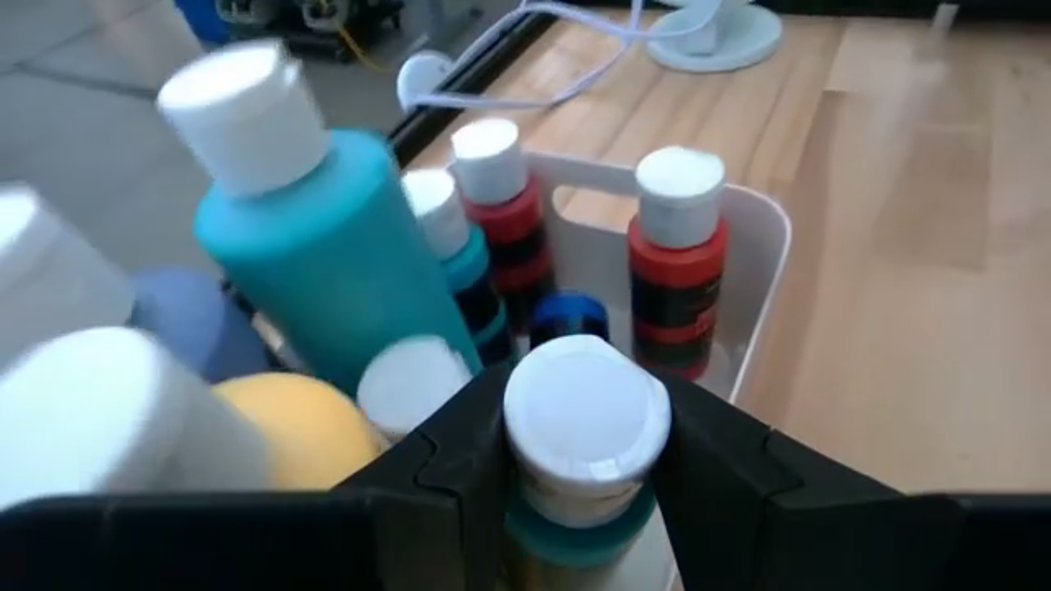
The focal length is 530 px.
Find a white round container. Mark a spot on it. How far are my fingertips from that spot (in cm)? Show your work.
Where the fingertips would meet: pixel (579, 393), depth ≈ 11.0 cm
White round container: pixel (585, 403), depth ≈ 8.5 cm
Forward = object depth - fingertip depth = 8.5 - 11.0 = -2.5 cm
Right of the fingertips ≈ -0.1 cm
Down from the fingertips ≈ -0.3 cm
Distance = √(forward² + right² + down²) = √((-2.5)² + (-0.1)² + (-0.3)²) = 2.5 cm
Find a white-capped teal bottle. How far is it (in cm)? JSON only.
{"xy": [304, 227], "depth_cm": 11.2}
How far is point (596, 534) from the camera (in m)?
0.09
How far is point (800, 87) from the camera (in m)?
0.36
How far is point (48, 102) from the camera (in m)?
2.89
